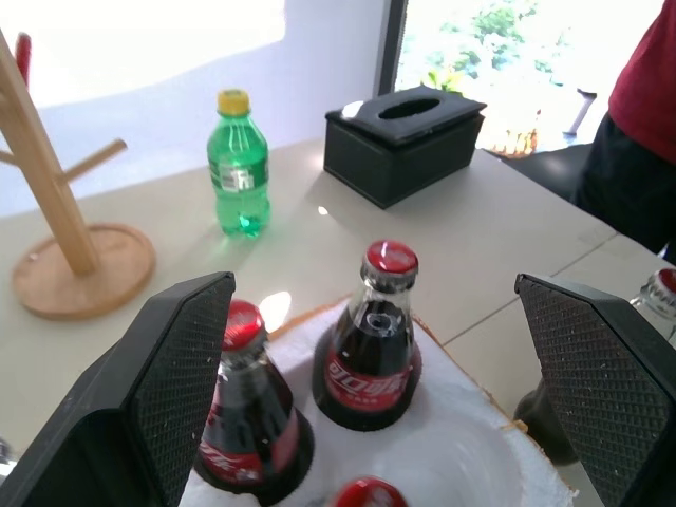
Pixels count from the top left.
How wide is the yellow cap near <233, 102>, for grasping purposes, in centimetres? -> It measures about 3.2 cm.
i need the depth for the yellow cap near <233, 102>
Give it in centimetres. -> Its depth is about 42.4 cm.
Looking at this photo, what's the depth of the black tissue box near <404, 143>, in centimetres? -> Roughly 53.1 cm.
